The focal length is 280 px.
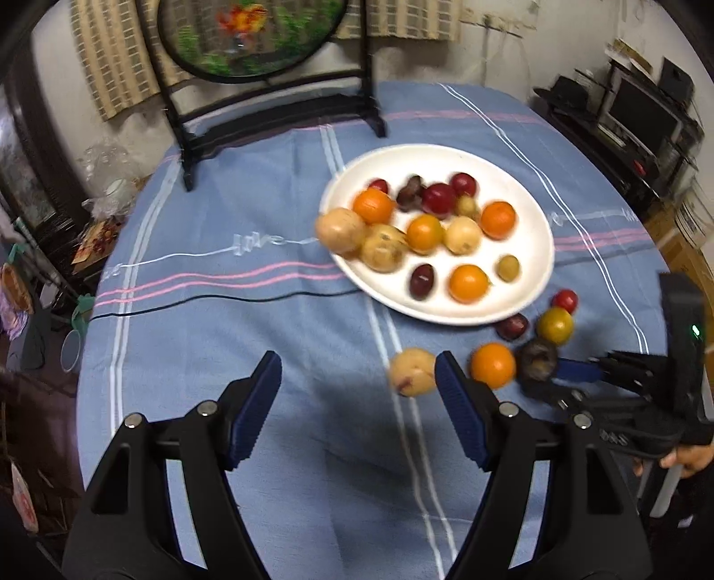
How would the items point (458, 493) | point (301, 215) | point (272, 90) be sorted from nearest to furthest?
point (458, 493) < point (301, 215) < point (272, 90)

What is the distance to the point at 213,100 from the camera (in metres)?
0.81

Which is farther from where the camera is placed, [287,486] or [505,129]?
[505,129]

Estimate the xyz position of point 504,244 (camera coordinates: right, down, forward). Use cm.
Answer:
(16.6, -4.4, 27.6)

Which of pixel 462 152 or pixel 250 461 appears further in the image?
pixel 462 152

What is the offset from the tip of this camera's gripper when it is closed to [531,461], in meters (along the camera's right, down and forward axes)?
(0.047, 0.013, -0.080)

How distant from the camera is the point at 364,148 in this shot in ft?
1.31

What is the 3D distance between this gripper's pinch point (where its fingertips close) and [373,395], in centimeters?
9.7

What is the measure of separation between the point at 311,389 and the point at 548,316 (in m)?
0.22

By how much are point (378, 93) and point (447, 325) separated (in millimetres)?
532

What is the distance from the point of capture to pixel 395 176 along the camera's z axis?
0.33 meters

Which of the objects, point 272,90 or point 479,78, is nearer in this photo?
point 272,90

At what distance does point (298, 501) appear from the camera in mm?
158

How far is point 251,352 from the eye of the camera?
226 millimetres

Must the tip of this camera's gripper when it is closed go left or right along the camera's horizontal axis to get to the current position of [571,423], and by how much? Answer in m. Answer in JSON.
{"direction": "right", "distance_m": 0.072}

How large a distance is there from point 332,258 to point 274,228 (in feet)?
0.27

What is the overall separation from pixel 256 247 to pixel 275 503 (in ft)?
0.83

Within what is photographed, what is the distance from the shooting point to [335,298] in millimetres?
257

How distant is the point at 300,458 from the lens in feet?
0.59

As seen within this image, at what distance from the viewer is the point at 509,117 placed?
1.431 feet

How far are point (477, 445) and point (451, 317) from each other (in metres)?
0.15

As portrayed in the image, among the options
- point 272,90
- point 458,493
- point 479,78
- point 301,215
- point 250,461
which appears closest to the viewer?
point 458,493

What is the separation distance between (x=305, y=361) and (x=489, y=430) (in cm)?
17.7

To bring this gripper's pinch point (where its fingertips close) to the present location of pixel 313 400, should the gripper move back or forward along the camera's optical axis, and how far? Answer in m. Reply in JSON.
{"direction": "forward", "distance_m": 0.074}

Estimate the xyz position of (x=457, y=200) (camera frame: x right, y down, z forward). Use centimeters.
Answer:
(11.2, -9.2, 28.1)

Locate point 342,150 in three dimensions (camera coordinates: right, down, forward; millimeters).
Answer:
(-22, -209, 396)

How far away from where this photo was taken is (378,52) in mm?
790
